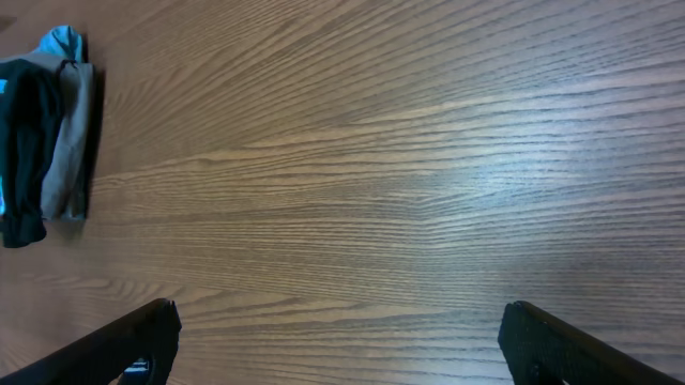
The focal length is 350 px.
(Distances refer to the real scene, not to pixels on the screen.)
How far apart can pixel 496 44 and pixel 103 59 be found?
0.585m

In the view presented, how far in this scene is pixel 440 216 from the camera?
27.8cm

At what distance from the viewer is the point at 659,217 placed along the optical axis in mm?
210

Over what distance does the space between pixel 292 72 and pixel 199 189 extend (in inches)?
7.36

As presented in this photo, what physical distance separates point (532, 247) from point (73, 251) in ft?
2.279

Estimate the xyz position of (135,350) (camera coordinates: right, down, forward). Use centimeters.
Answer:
(-4.5, 3.5, 7.6)

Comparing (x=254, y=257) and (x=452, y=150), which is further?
(x=254, y=257)

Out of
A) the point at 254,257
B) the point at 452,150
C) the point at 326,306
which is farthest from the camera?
the point at 254,257

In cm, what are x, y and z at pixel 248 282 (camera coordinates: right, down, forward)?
(-10.0, 10.1, 38.3)

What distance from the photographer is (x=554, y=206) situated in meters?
0.238

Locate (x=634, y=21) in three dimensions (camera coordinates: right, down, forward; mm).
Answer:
(186, -107, 217)

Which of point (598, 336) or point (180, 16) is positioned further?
point (180, 16)

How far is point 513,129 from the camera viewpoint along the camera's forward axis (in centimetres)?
25.2

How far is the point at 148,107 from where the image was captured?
48.4 centimetres

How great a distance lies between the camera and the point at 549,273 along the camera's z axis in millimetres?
239

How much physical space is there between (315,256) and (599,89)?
0.260 metres

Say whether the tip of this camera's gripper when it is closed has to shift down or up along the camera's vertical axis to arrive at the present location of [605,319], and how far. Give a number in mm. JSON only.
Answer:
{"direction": "down", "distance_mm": 48}

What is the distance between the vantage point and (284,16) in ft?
1.187

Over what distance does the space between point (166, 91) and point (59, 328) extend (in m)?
0.492

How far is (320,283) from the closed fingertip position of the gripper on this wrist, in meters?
0.247

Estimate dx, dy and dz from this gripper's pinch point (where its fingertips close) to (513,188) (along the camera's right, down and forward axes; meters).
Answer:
(0.127, -0.037, 0.156)

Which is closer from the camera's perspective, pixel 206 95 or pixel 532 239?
pixel 532 239

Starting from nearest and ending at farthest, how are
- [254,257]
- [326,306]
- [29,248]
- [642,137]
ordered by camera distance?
[642,137] → [326,306] → [254,257] → [29,248]

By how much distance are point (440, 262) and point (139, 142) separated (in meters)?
0.445

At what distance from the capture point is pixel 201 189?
1.395 feet

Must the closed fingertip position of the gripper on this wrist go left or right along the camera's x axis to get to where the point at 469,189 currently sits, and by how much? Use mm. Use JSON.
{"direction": "right", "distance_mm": 100}

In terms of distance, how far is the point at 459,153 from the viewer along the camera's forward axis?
27.0cm
